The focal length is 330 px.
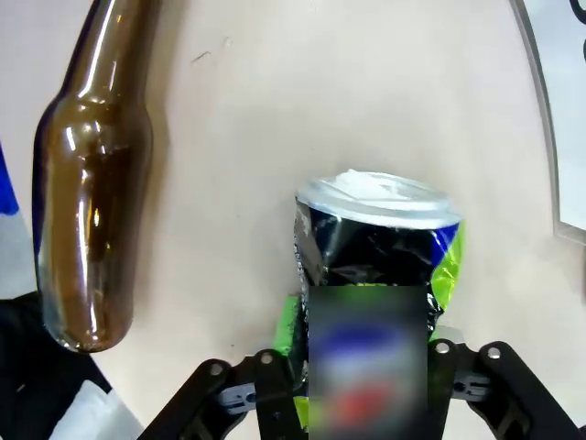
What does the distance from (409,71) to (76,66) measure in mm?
142

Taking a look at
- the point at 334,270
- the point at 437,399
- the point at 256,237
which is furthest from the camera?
the point at 256,237

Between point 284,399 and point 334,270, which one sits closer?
point 284,399

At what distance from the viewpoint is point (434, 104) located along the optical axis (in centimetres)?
12.2

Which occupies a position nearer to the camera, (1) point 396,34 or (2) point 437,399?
(2) point 437,399

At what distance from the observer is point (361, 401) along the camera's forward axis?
0.284ft

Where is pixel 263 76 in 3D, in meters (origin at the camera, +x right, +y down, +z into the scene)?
(-0.012, -0.059, 0.124)

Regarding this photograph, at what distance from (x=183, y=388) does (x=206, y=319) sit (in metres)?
0.07

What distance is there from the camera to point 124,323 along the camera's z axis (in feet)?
0.48

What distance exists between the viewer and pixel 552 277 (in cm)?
14.2

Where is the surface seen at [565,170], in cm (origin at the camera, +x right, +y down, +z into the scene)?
(13.5, -2.7, 12.3)

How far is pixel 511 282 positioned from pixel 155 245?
7.16 inches

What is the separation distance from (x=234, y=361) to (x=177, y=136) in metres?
0.12

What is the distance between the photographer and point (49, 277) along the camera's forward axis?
125mm

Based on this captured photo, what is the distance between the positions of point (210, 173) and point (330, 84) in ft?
0.20

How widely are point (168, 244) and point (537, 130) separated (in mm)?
183

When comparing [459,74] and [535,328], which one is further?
[535,328]

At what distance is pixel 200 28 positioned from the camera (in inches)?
4.65

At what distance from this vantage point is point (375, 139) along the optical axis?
0.13m

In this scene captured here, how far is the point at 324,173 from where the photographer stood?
0.14 m

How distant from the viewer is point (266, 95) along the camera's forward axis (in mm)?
126

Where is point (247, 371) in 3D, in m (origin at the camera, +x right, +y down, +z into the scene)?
(-0.015, 0.047, 0.099)

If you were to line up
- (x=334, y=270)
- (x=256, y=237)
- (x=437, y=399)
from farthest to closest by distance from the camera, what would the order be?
1. (x=256, y=237)
2. (x=334, y=270)
3. (x=437, y=399)
